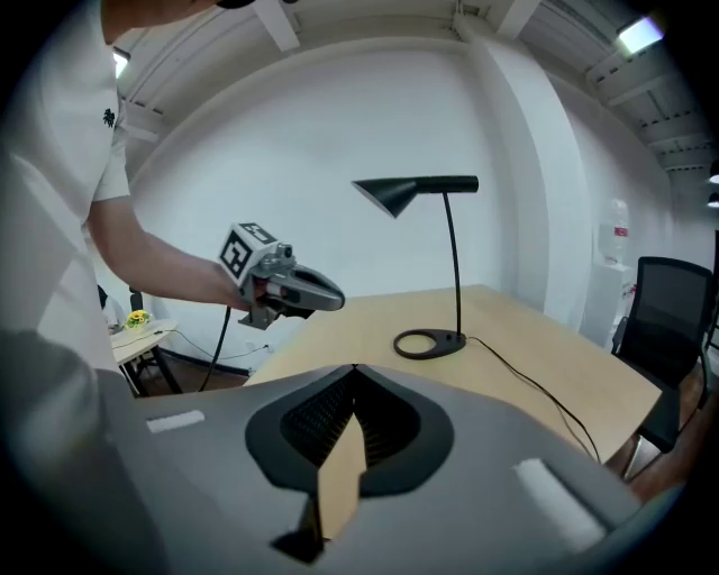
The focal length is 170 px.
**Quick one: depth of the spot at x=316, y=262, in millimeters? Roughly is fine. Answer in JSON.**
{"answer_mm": 946}

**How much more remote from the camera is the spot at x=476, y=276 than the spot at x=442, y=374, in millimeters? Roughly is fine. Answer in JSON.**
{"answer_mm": 545}

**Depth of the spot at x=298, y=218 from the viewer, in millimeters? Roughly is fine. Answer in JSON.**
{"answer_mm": 899}

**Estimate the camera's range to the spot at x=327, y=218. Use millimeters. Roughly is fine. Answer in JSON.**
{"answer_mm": 883}

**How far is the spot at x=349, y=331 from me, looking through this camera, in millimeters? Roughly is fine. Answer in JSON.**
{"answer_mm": 575}

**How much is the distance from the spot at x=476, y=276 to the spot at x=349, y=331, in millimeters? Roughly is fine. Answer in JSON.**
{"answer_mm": 798}

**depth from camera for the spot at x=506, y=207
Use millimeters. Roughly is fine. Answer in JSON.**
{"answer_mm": 758}

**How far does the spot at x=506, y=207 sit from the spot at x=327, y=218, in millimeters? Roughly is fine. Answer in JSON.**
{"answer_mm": 1040}

